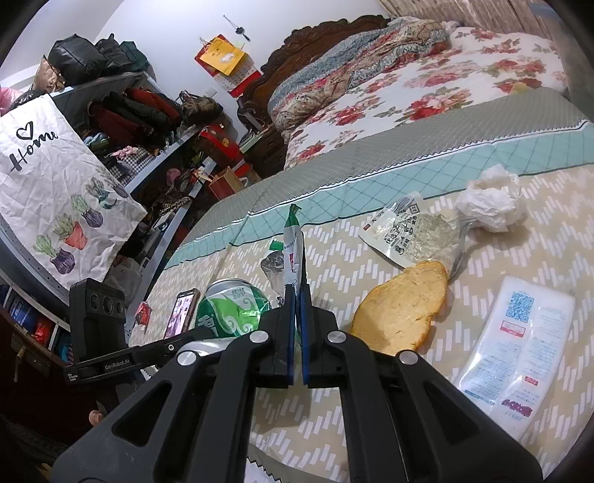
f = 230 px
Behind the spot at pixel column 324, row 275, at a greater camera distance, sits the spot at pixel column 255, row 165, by 1.689 m.
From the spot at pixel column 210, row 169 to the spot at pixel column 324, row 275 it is 1.877 m.
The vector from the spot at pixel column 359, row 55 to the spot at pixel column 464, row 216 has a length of 1.772 m.
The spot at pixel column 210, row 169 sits 1.829 m from the camera.
